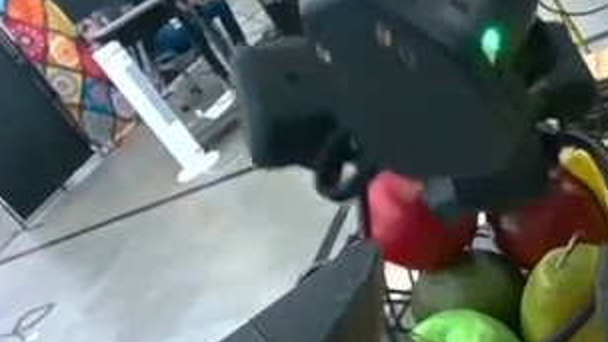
Q: Can you tell how far the spot at pixel column 115, row 55 is from the camera? Answer in m. Use a full sentence.
A: From where the picture was taken, the spot at pixel column 115, row 55 is about 3.73m away.
Q: Can you tell how far the spot at pixel column 129, row 277 is from the camera? Answer in m. Use a full sentence.
A: From where the picture was taken, the spot at pixel column 129, row 277 is about 3.27m away.
Q: Can you tell how far the spot at pixel column 311, row 225 is from the camera? Answer in m. Use a full sentence.
A: From where the picture was taken, the spot at pixel column 311, row 225 is about 2.64m away.
Q: Can you tell how far the spot at pixel column 47, row 59 is from the camera? Answer in m. Use a full sentence.
A: From where the picture was taken, the spot at pixel column 47, row 59 is about 4.93m away.
Q: Can you tell how far the spot at pixel column 103, row 317 is from the camera? Answer in m. Use a full sentence.
A: From where the picture was taken, the spot at pixel column 103, row 317 is about 3.08m away.
Q: Can you tell how far the spot at pixel column 105, row 253 is from the camera? Answer in m. Use a full sentence.
A: From where the picture was taken, the spot at pixel column 105, row 253 is about 3.74m away.
